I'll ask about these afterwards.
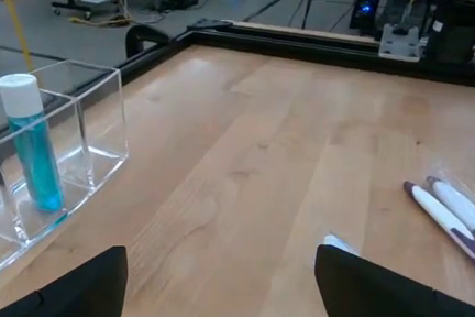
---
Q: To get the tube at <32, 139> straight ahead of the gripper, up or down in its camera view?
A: up
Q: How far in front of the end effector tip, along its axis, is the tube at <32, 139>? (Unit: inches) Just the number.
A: 4.9
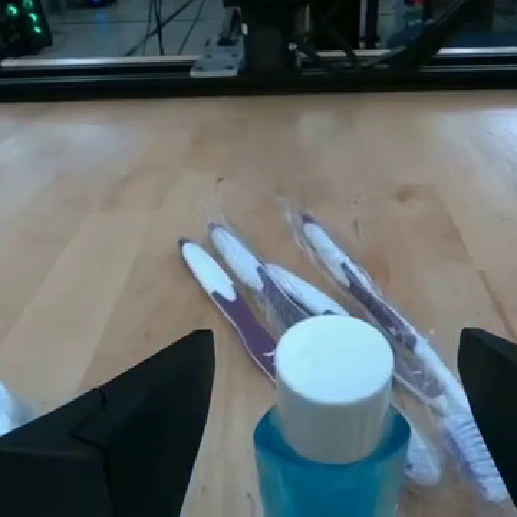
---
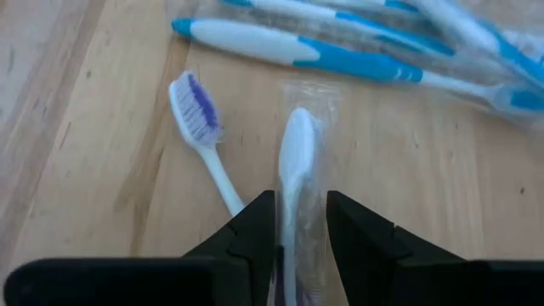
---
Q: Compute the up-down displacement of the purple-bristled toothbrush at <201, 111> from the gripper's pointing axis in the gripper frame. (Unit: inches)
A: 1.3 up
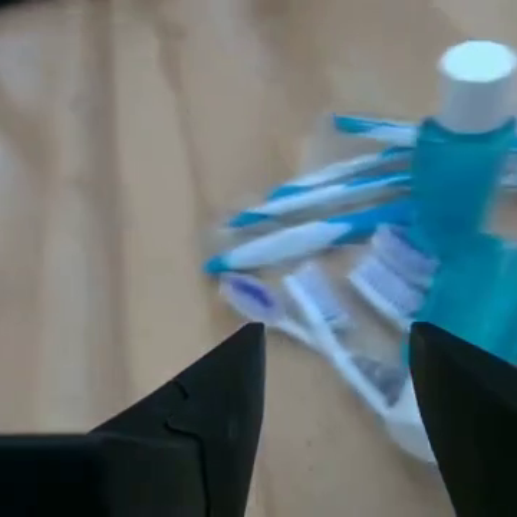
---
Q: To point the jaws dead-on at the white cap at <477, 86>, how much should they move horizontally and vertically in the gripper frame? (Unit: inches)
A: 1.8 right, 2.2 up
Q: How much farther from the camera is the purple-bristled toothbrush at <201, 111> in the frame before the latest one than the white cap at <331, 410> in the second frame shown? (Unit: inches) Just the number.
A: 1.1
